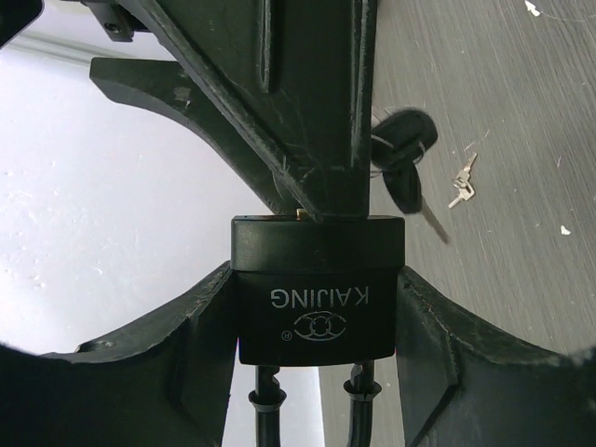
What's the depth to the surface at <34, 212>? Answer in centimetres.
67.7 centimetres
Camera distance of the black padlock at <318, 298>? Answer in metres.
0.121 metres
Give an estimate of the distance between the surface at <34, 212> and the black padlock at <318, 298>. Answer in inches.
27.9 inches
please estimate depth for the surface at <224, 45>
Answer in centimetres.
9.4 centimetres
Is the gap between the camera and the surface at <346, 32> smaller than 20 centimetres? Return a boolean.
true
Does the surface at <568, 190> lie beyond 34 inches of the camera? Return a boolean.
false
